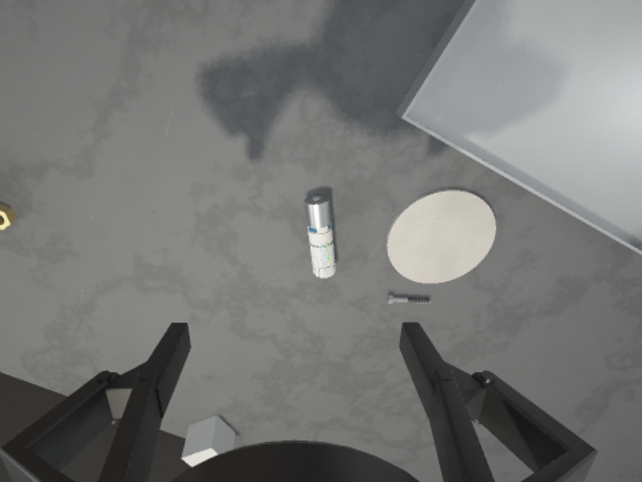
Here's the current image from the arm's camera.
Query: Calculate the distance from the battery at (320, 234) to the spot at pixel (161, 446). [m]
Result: It's about 0.532 meters.
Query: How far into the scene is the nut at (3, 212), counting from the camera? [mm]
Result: Around 249 millimeters.
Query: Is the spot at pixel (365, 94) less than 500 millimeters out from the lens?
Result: yes
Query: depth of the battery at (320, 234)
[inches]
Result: Around 10.7 inches.
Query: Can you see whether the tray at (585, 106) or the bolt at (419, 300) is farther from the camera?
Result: The more distant is the bolt.
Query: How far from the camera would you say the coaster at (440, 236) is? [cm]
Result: It's about 29.7 centimeters away.
